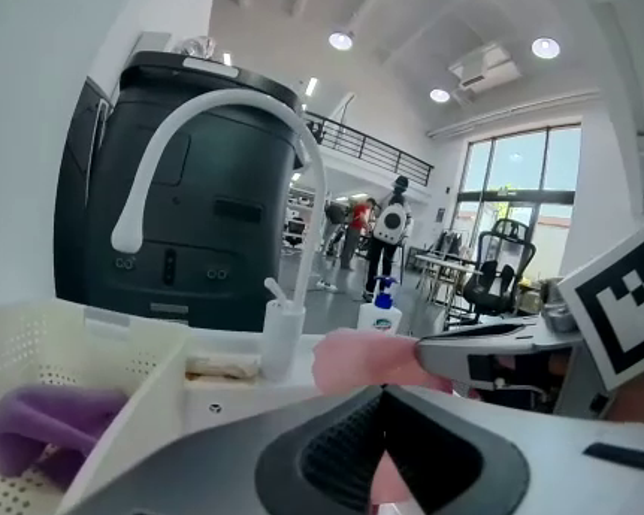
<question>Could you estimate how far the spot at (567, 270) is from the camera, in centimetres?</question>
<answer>approx. 241.9 centimetres</answer>
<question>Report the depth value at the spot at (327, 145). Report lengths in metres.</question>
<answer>approx. 5.507 metres</answer>
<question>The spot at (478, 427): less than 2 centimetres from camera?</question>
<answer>no</answer>
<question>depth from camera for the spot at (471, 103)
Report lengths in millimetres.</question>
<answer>approx. 4337 millimetres</answer>
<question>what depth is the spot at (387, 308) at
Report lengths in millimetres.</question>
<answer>approx. 367 millimetres</answer>
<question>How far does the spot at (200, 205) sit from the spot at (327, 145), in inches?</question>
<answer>approx. 223.9 inches</answer>
